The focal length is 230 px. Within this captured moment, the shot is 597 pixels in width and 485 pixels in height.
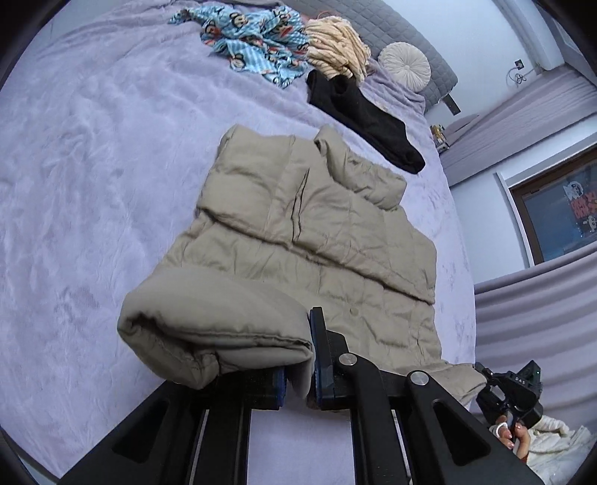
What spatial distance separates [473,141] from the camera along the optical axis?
1228 mm

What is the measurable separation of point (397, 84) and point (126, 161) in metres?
1.439

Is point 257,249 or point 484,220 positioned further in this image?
point 484,220

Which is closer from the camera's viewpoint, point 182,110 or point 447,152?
point 182,110

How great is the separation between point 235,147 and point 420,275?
43.6 centimetres

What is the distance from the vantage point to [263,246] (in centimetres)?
29.8

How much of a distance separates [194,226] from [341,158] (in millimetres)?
302

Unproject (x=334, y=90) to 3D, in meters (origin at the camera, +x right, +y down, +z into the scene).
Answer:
(0.102, -0.503, 0.567)

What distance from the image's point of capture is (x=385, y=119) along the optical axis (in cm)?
72.6

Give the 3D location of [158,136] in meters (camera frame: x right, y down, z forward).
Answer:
(-0.218, -0.183, 0.271)

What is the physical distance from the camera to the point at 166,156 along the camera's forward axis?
27.2 cm

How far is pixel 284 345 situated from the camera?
67 millimetres

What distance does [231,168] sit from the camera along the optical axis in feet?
0.954

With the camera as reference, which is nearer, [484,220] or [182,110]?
[182,110]

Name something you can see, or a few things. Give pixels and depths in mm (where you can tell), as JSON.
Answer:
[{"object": "beige padded vest", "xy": [306, 232], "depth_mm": 327}, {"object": "round white cushion", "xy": [405, 66]}, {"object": "blue cartoon-print garment", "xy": [258, 41]}, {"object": "cream striped garment", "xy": [336, 49]}, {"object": "black garment", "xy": [366, 116], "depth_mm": 610}, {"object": "lilac bed cover", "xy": [94, 157]}]

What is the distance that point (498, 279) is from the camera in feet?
2.911

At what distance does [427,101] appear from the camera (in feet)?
4.063

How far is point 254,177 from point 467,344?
2.727 feet
